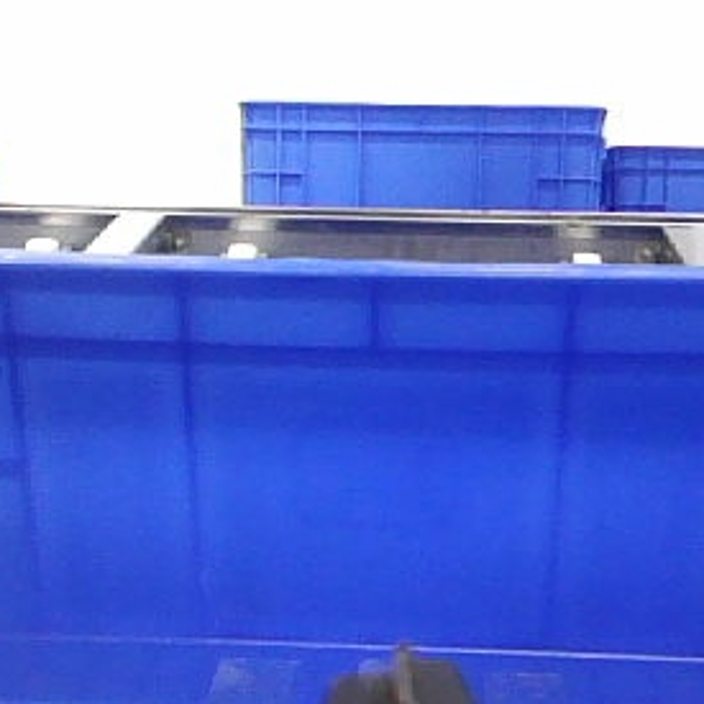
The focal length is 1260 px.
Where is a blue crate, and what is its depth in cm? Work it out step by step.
Position in the image: (323, 154)
Edges: (243, 153), (602, 159)
Size in pixels = √((602 - 243)² + (159 - 153)²) = 359 px
True size ≈ 42.8 cm
Distance from the camera = focal length × true size / size in pixels = 1260 × 42.8 / 359 = 150.2 cm
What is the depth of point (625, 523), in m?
0.481
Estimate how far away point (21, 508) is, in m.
0.490
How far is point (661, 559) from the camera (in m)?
0.487
